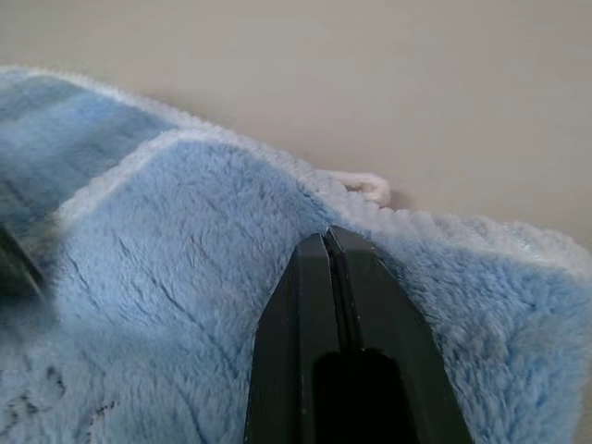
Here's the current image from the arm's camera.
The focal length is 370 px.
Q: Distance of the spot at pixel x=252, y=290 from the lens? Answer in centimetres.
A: 8.8
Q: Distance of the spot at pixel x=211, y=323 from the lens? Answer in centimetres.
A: 8.2
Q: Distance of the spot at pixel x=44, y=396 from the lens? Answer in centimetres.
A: 7.9
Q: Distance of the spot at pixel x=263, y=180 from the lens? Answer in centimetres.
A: 10.8
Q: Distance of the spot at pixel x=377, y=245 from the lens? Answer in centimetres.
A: 9.2
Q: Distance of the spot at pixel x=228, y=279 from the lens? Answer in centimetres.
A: 9.0
